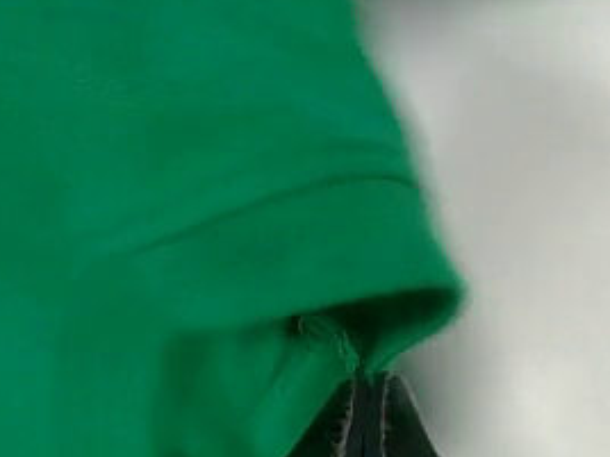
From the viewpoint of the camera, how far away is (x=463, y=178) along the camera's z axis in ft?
0.903

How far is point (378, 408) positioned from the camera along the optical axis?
12.9 centimetres

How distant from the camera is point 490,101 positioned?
278 mm

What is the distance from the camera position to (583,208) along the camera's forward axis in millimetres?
248

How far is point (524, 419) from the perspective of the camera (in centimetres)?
23.9

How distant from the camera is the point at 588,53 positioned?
0.263 metres

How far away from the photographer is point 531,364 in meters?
0.243

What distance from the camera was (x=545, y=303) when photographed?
0.246 meters
